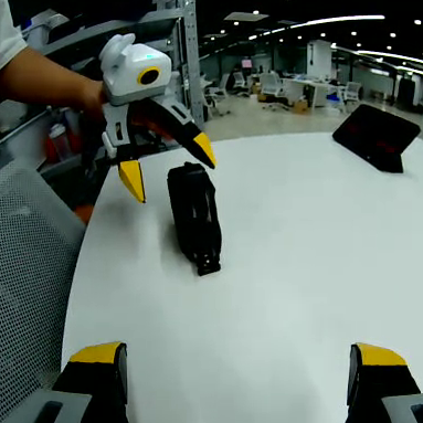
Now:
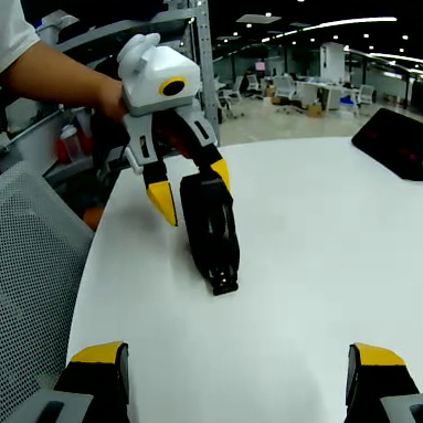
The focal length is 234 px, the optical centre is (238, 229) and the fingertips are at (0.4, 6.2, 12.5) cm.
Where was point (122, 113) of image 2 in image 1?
[101, 103]
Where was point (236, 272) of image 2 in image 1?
[218, 254]
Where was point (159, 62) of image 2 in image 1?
[137, 54]
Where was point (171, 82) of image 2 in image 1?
[147, 71]
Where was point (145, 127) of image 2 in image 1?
[121, 114]
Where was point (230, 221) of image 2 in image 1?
[212, 207]
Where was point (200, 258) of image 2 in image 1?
[184, 242]
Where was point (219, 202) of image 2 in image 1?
[202, 190]
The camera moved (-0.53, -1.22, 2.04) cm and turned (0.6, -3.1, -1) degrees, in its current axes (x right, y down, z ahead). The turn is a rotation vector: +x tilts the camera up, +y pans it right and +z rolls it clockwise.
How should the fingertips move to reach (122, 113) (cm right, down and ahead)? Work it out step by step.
In image 1: (101, 103)
Lens distortion: too large to triangulate
Estimated depth: about 22.0 cm
Right of the camera: about -13.3 cm
Down from the camera: about -13.3 cm
From the fingertips = (right, down, depth) - fingertips = (-13.3, -13.3, 22.0) - (0.4, 6.2, 12.5) = (-13.7, -19.5, 9.5) cm
Is that point where the fingertips would close? no
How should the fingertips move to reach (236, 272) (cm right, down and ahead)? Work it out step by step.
In image 1: (218, 254)
Lens distortion: small
With the camera's turn undone = (218, 254) rotated by (-0.6, 3.1, 1) degrees = (230, 256)
Disparity in y = 256 - 272 = -16 px
Pixels from centre = 256 - 229 = 27 px
Depth = (focal length * move down - pixels from centre * move ahead) / disparity = (234 * (-1.22) - 27 * 2.04) / (-16) = (-285.48 - 55.08) / (-16) = -340.56 / (-16) = 21.3 cm
Right of the camera = (x - centre x) * depth / focal length = (236 - 238) * 21.3 / 234 = -0.2 cm
Down from the camera = (y - centre y) * depth / focal length = (272 - 229) * 21.3 / 234 = 3.9 cm
From the fingertips = (right, down, depth) - fingertips = (-0.2, 3.9, 21.3) - (0.4, 6.2, 12.5) = (-0.6, -2.3, 8.8) cm
Is that point where the fingertips would close? no
